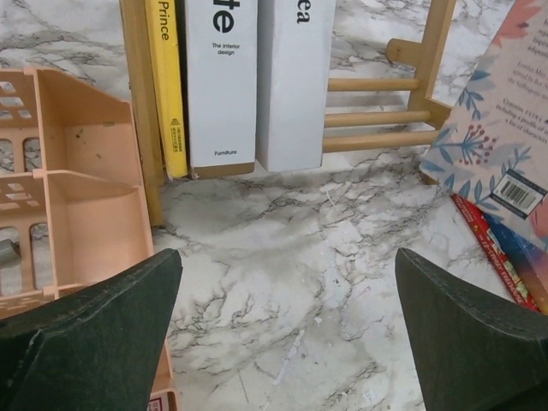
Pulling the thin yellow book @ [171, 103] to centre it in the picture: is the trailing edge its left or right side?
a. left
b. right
a. left
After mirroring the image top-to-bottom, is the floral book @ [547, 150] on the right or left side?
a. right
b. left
a. right
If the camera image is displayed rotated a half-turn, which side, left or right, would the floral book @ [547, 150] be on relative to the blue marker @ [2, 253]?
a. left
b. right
a. left
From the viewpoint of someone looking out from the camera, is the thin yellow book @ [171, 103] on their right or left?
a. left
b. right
a. left
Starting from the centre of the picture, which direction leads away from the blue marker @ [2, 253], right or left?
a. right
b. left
a. right
